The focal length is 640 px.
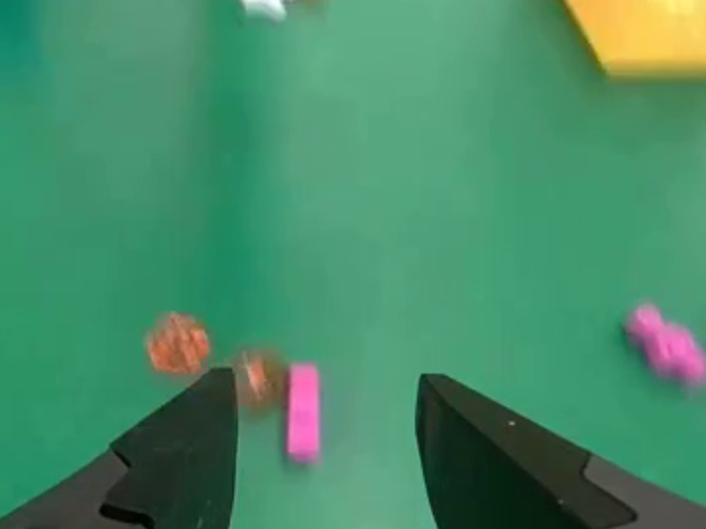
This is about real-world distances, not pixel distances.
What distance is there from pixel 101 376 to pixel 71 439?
0.03 metres

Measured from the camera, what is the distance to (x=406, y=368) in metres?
0.26

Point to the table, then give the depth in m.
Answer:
[323,447], 0.237 m

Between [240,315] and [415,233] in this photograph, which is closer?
[240,315]

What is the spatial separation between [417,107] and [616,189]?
0.362ft

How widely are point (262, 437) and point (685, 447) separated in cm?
16.6

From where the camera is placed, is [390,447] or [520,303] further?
[520,303]

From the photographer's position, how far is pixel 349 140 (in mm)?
336

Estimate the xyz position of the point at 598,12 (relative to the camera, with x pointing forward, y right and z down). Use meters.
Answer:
(0.404, 0.144, -0.149)

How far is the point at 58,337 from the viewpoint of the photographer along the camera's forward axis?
0.24 m

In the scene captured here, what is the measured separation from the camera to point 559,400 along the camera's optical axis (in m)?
0.27

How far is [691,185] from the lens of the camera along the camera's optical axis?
1.168 feet

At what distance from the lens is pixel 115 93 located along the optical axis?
12.98 inches

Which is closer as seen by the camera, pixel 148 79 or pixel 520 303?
pixel 520 303

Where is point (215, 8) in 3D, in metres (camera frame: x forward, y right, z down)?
(0.384, -0.084, -0.154)

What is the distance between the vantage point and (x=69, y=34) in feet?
1.15

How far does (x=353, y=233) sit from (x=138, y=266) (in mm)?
99

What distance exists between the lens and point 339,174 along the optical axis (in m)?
0.32
